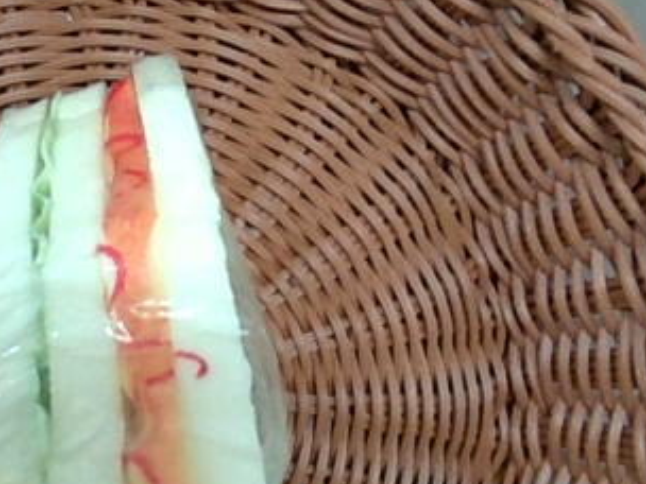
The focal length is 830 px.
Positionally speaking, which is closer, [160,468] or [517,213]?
[160,468]

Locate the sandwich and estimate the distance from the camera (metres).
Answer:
[124, 448], 0.123 metres

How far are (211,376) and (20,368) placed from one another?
33 mm

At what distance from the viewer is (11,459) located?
0.404ft

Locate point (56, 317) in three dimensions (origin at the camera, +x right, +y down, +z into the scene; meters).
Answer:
(-0.047, 0.013, 0.139)

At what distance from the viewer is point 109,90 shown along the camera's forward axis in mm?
182

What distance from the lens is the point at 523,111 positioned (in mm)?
207

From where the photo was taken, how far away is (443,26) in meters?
0.204

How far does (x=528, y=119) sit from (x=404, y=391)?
7.7 cm

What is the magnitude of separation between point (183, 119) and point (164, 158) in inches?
0.51

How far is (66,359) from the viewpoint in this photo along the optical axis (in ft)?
0.436

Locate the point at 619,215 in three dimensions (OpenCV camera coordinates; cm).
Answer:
(6.7, -0.6, 20.3)

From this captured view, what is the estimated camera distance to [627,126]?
0.191 metres

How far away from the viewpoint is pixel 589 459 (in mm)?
216

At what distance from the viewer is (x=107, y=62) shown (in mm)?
210

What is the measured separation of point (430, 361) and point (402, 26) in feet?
0.289

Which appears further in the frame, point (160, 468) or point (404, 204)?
point (404, 204)

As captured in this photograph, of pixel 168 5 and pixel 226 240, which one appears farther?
pixel 168 5

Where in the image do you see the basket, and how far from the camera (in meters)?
(517, 130), 0.211 meters
